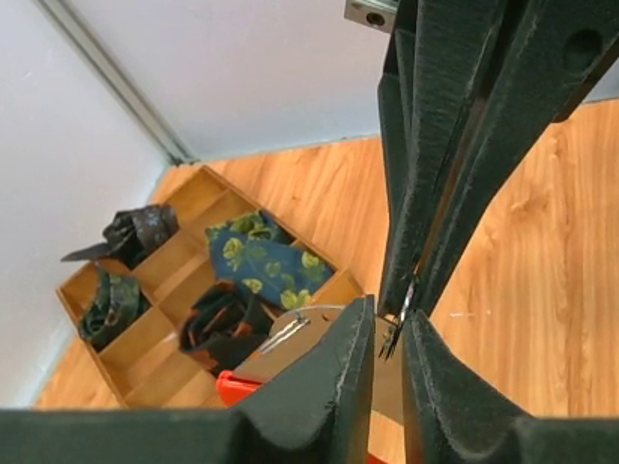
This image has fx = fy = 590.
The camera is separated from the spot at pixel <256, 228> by 70.9 cm.
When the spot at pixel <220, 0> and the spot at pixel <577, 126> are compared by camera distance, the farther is the spot at pixel <220, 0>.
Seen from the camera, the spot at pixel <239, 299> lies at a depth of 63.2 cm.
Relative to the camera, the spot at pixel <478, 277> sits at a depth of 58.2 cm.
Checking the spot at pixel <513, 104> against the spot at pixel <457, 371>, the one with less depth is the spot at pixel <457, 371>.
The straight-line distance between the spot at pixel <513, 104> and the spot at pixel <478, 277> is 48.4 cm.
